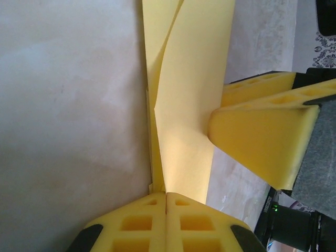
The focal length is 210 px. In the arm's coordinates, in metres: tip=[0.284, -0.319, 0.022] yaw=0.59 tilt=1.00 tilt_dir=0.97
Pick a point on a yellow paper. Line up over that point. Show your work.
Yellow paper: at (184, 105)
Spot straight below the gripper: (152, 198)
Error right in the picture ~ 0.010 m
Error up in the picture ~ 0.044 m
Picture right, in the arm's axes = (cos(yaw), sin(yaw)) = (cos(0.59), sin(0.59)) = (0.831, 0.556)
Picture up, in the arm's axes = (-sin(yaw), cos(yaw)) = (-0.556, 0.831)
Move = error right * picture right + error up * picture up = 0.010 * (0.831, 0.556) + 0.044 * (-0.556, 0.831) = (-0.016, 0.042) m
Target = tip + move = (0.284, -0.319) + (-0.016, 0.042) = (0.268, -0.277) m
Distance to move = sqrt((-0.016)**2 + 0.042**2) = 0.045 m
Lined up before moving (within 0.02 m)? 0.045 >= 0.02, so no
